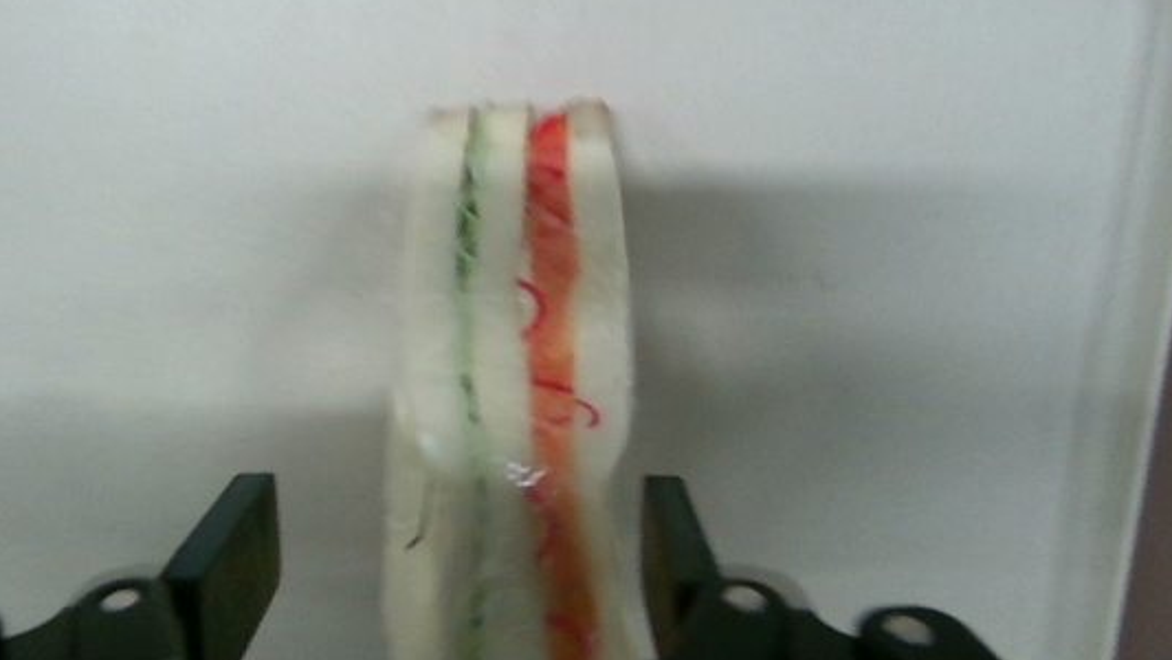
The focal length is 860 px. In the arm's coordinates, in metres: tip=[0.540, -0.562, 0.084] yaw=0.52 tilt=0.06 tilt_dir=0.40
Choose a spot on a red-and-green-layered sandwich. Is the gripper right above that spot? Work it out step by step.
Red-and-green-layered sandwich: pixel (517, 441)
Spot straight below the gripper: (464, 472)
Gap right in the picture ≈ 0.012 m
Gap up in the picture ≈ 0.006 m
Picture right, in the arm's axes = (cos(yaw), sin(yaw)) = (cos(0.52), sin(0.52)) = (0.868, 0.497)
Picture up, in the arm's axes = (-sin(yaw), cos(yaw)) = (-0.497, 0.868)
Move = gap right · picture right + gap up · picture up = 0.012 · (0.868, 0.497) + 0.006 · (-0.497, 0.868) = (0.007, 0.011) m
New position = tip + move = (0.540, -0.562) + (0.007, 0.011) = (0.547, -0.551) m
Distance to move = √(0.007² + 0.011²) = 0.013 m
Lined up (within 0.02 m)? 0.013 < 0.02, so yes
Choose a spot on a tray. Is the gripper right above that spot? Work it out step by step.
Tray: pixel (82, 133)
Spot straight below the gripper: (464, 472)
Gap right in the picture ≈ -0.098 m
Gap up in the picture ≈ 0.069 m
Picture right, in the arm's axes = (cos(yaw), sin(yaw)) = (cos(0.52), sin(0.52)) = (0.868, 0.497)
Picture up, in the arm's axes = (-sin(yaw), cos(yaw)) = (-0.497, 0.868)
Move = gap right · picture right + gap up · picture up = -0.098 · (0.868, 0.497) + 0.069 · (-0.497, 0.868) = (-0.119, 0.011) m
New position = tip + move = (0.540, -0.562) + (-0.119, 0.011) = (0.421, -0.551) m
Distance to move = √((-0.119)² + 0.011²) = 0.120 m
Lined up (within 0.02 m)? 0.120 ≥ 0.02, so no
